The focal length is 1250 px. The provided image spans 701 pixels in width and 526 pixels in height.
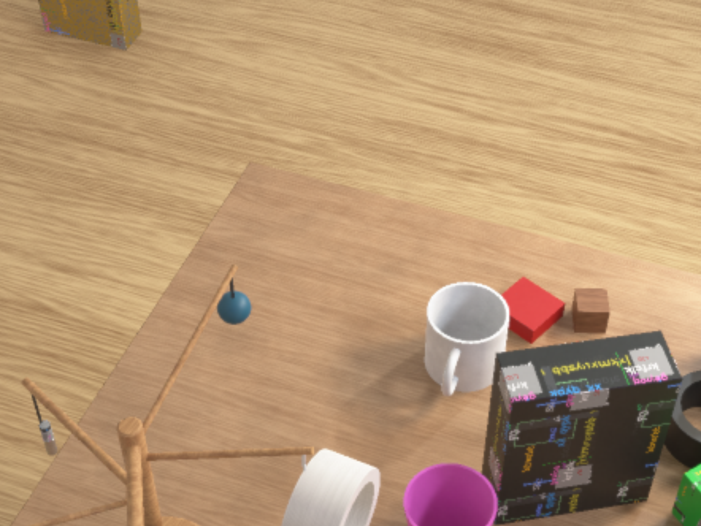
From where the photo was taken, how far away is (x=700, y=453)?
126.9 centimetres

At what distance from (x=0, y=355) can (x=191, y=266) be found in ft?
3.161

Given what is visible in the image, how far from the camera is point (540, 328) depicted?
1.407 metres

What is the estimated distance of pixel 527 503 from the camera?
1.226 meters

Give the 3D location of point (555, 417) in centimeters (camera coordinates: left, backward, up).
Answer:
(-18.7, -113.1, -14.1)

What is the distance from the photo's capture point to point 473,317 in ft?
4.604

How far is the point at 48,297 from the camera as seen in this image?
243.8cm

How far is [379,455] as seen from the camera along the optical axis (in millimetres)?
1308

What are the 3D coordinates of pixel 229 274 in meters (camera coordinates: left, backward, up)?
(0.108, -1.128, -0.011)

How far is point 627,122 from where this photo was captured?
2.803 meters

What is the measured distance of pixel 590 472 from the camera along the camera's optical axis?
1.207 m

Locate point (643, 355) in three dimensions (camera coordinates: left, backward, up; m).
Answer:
(-0.270, -1.140, -0.086)

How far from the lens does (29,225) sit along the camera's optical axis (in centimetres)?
257.6
